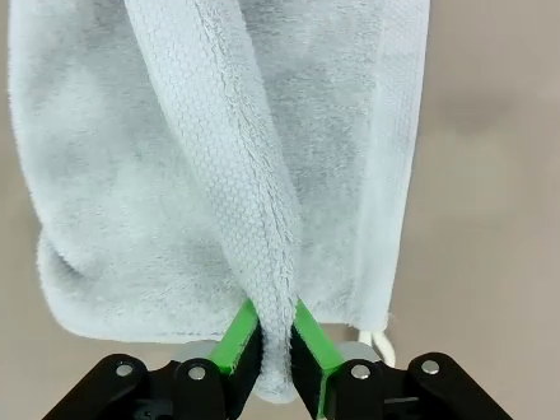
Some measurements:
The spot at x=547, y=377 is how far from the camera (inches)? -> 8.9 in
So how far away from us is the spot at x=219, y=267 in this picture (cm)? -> 19.8 cm
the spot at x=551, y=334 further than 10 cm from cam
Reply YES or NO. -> YES
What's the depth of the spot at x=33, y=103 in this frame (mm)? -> 178 mm
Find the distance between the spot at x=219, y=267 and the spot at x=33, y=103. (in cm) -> 11.0 cm
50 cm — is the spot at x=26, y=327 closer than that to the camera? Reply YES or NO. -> YES
